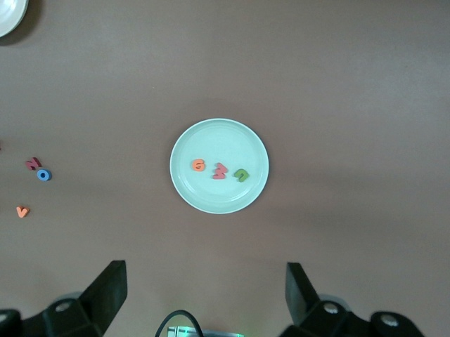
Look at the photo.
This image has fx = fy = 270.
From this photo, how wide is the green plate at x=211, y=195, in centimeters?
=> 19.9 cm.
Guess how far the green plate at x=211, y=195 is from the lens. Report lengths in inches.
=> 23.0 in.
